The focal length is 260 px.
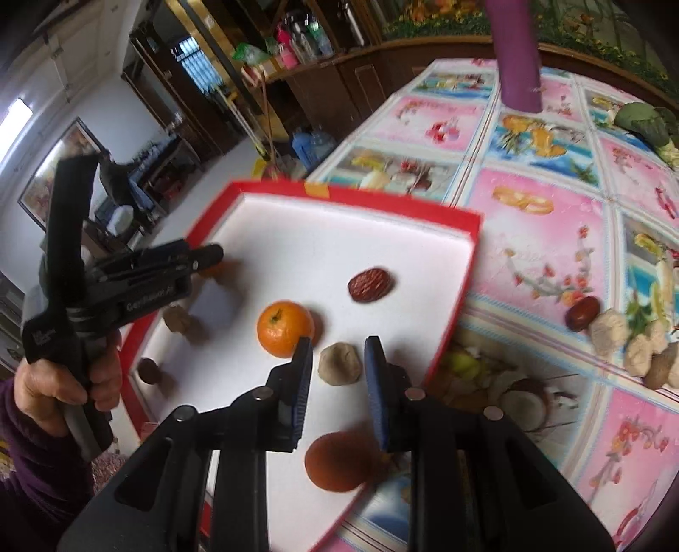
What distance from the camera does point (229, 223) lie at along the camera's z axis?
0.27 m

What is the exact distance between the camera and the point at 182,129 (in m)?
2.94

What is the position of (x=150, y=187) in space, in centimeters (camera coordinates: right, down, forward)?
(-265.9, -133.1, 287.8)

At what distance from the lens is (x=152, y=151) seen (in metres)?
2.69

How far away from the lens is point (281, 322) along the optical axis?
144 mm

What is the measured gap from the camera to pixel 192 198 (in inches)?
107.04

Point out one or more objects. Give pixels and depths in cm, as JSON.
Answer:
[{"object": "blurred orange-brown fruit", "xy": [337, 461], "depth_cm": 9.8}, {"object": "dark round fruit", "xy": [149, 369], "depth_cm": 19.0}]

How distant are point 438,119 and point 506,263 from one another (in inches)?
8.69

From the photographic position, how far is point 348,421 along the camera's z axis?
131 millimetres

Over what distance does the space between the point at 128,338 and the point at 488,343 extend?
0.32 m

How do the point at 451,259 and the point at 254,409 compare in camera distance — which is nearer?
the point at 254,409

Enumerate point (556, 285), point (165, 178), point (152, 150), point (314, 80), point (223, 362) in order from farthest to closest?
point (165, 178) > point (152, 150) > point (314, 80) > point (223, 362) > point (556, 285)

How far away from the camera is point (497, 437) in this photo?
5.2 centimetres

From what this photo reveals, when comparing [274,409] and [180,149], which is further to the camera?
[180,149]

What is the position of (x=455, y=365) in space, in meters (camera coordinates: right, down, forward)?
(0.067, 0.048, 0.130)

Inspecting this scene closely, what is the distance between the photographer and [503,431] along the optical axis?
0.176ft

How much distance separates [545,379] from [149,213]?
393.9cm

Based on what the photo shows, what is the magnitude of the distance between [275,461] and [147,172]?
365.1cm
